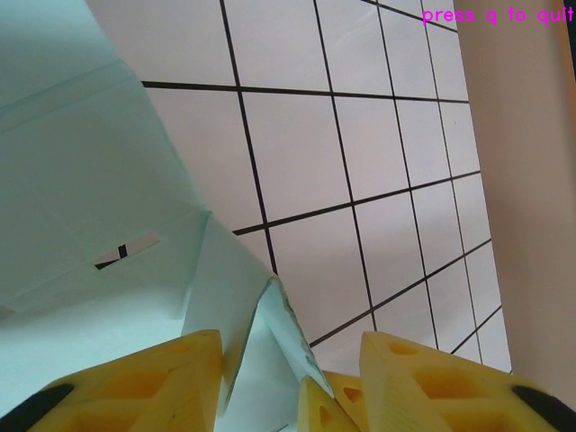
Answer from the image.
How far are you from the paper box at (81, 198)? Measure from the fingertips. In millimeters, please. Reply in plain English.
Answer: 131mm from the fingertips.
